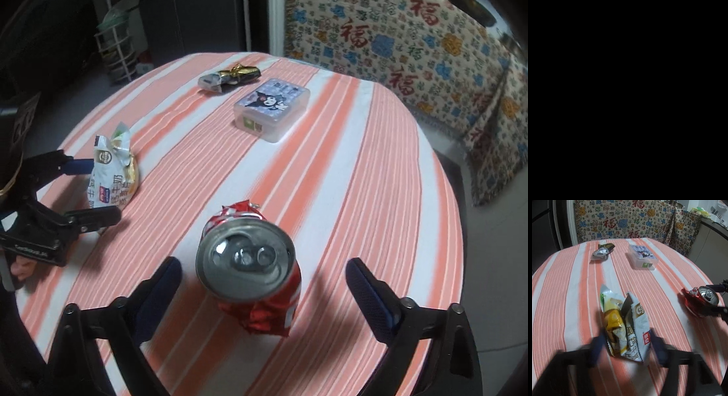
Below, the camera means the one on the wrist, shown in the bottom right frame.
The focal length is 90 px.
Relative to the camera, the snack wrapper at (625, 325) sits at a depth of 0.09 metres.
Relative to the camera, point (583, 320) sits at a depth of 0.13 metres.
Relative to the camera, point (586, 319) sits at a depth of 0.13 metres.
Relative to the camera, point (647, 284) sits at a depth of 0.19 metres.
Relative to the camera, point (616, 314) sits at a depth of 0.09 metres.
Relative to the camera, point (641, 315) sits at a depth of 0.10 metres.
